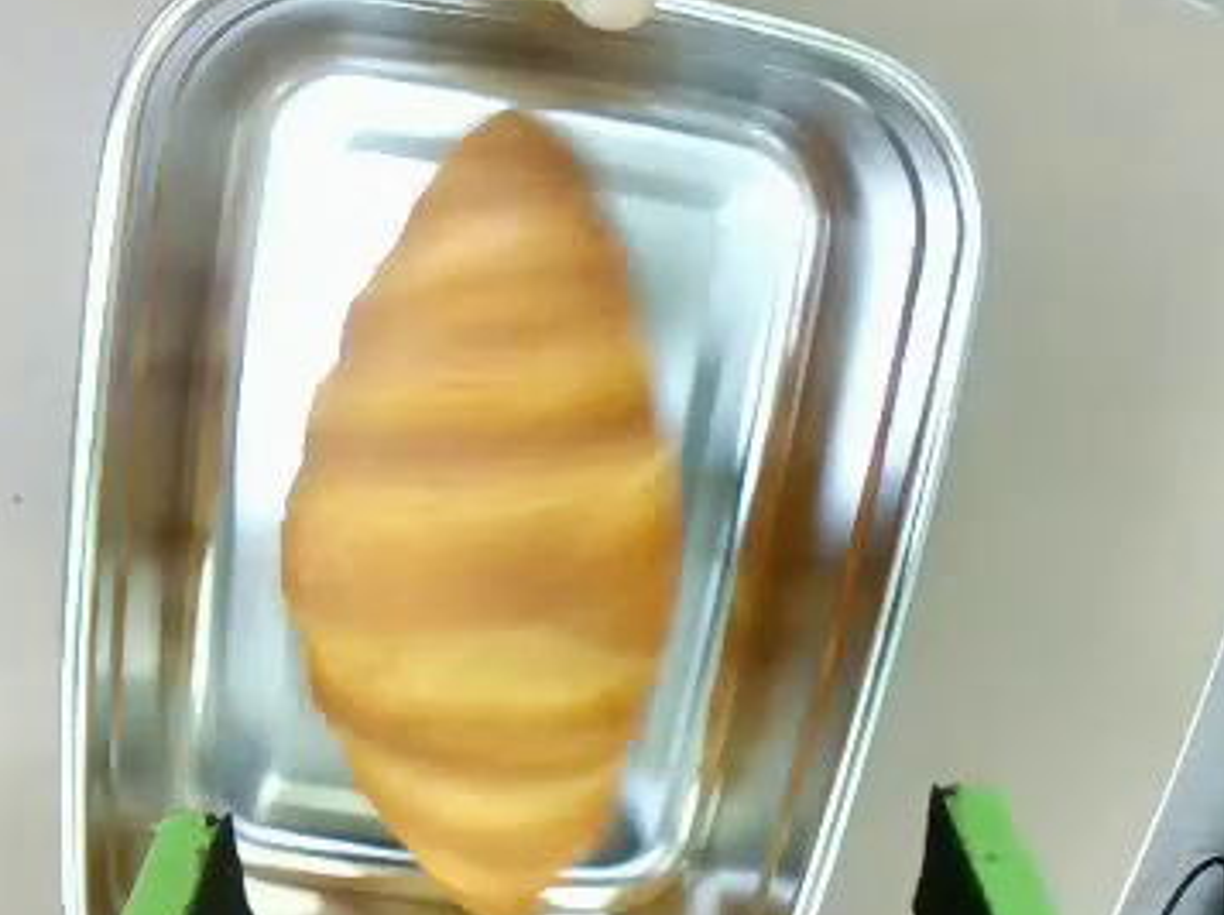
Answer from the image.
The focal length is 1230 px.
If this photo were placed immediately to the right of another photo, would the container at (896, 536) be closer to the join than to this photo's outer edge?
No.
Turning the picture 90 degrees clockwise into portrait, which half would hold the container at (896, 536), the top or bottom?
Bottom.
